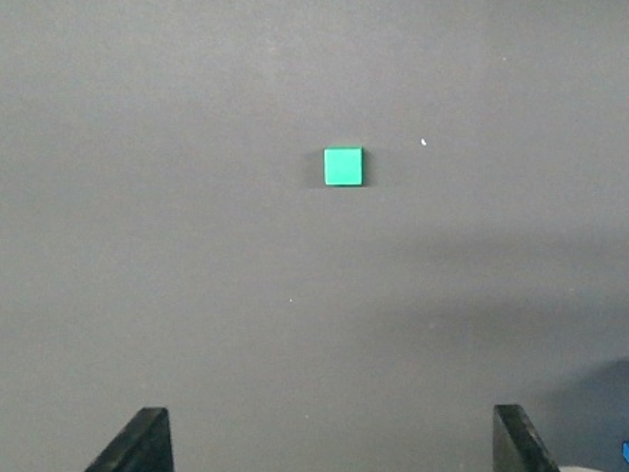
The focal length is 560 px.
The green cube @ (343,166) is at a depth of 0.550 m.
As far as I can tell, the spot at (2,40) is 0.598 m from the camera.
Of the two, the spot at (549,126) and the spot at (90,438), the one nearest the camera is the spot at (549,126).
The spot at (319,308) has a depth from the camera of 0.623 m.
Measured from the camera, the farther of the spot at (348,414) and the spot at (465,67) is the spot at (348,414).
The spot at (280,116) has a depth from the camera of 0.579 m.
From the green cube @ (343,166) to the spot at (348,414) it is 0.295 m.
